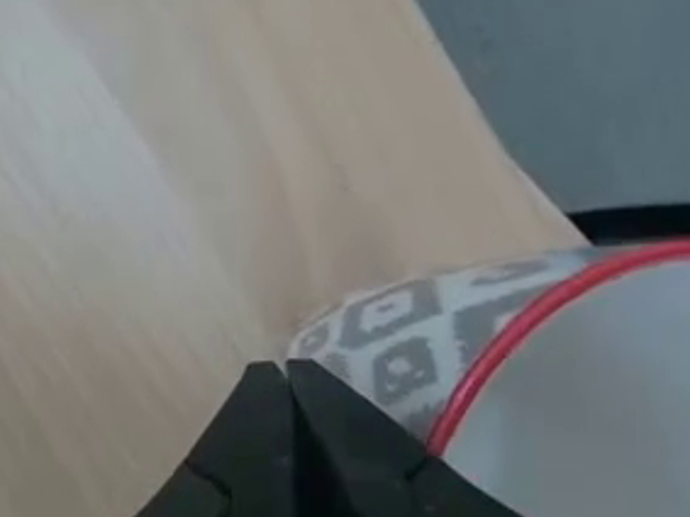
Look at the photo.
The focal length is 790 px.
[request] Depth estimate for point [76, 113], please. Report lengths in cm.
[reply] About 18.0 centimetres
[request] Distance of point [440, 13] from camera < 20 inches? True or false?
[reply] False
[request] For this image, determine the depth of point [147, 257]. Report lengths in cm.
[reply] About 18.7 centimetres
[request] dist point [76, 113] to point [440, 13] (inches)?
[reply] About 48.4 inches
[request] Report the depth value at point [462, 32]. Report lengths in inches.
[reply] About 53.1 inches
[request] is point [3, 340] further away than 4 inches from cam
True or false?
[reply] True
